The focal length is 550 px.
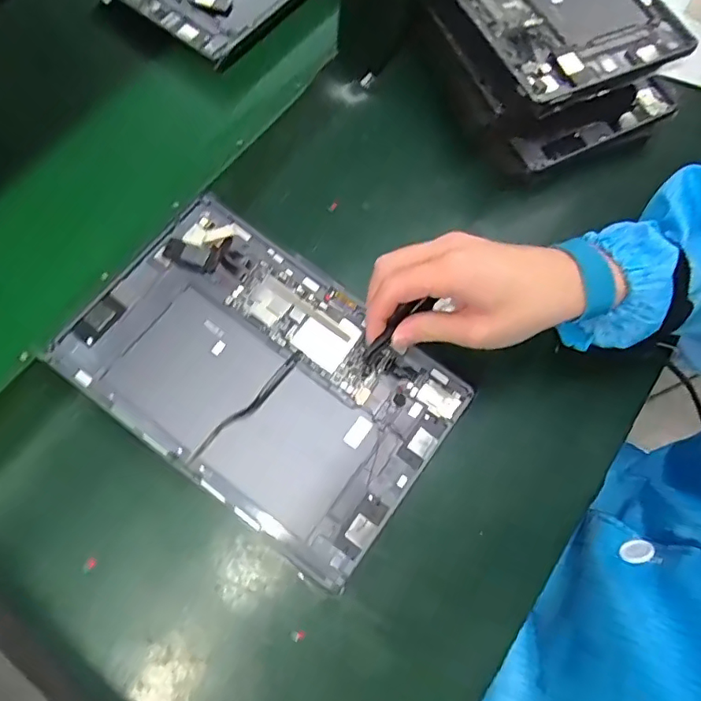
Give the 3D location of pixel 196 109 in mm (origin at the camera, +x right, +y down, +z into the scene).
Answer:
(-143, -224, 509)

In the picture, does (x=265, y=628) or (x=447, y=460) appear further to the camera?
(x=447, y=460)

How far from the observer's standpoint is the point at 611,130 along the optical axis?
1.596 feet

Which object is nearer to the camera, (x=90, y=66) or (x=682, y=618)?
(x=682, y=618)

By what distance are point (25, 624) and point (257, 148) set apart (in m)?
0.402

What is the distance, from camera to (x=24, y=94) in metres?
0.554

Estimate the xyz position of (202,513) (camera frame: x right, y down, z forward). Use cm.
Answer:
(-10.2, 11.3, 37.6)

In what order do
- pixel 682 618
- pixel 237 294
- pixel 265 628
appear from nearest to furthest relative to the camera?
1. pixel 682 618
2. pixel 265 628
3. pixel 237 294

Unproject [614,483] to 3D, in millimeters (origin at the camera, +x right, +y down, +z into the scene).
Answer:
(205, 103, 425)

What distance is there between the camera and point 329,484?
36.7cm

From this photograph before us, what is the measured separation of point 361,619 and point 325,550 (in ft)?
0.184

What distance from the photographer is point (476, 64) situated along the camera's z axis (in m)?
0.429

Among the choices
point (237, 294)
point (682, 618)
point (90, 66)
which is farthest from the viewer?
point (90, 66)

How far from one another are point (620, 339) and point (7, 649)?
415 mm

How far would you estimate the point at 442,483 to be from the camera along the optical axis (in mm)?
426

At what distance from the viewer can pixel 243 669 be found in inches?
13.83

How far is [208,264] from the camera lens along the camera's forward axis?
401mm

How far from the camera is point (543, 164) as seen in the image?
459mm

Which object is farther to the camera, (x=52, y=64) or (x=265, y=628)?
(x=52, y=64)

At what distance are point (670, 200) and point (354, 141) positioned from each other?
10.34 inches

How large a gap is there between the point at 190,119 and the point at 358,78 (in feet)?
0.533

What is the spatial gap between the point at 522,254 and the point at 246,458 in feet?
0.728

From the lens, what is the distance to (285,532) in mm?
355
